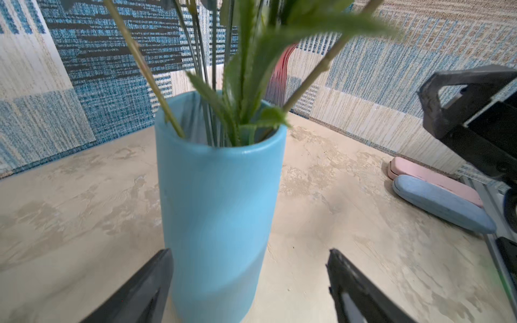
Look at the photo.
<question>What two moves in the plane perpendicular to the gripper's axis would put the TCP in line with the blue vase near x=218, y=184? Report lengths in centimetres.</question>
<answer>left by 1.3, up by 4.0</answer>
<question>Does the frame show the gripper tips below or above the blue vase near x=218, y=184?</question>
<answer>below</answer>
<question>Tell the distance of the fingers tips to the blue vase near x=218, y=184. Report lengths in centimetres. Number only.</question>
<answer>4.3</answer>
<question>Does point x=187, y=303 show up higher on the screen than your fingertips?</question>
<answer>no</answer>
